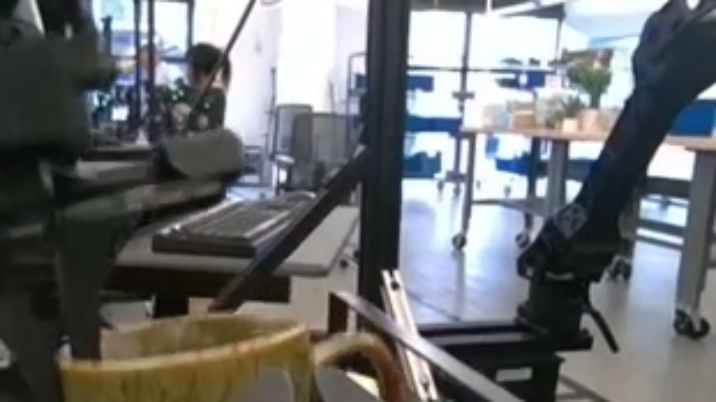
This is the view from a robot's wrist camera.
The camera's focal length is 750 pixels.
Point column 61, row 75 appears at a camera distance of twenty-seven centimetres.
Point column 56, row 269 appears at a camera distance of twenty-eight centimetres.
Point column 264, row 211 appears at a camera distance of one hundred twelve centimetres.
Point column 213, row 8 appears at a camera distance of four hundred seventy-three centimetres.
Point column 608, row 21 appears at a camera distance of five hundred fifteen centimetres.
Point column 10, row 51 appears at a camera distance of twenty-six centimetres.
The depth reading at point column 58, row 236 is twenty-seven centimetres.
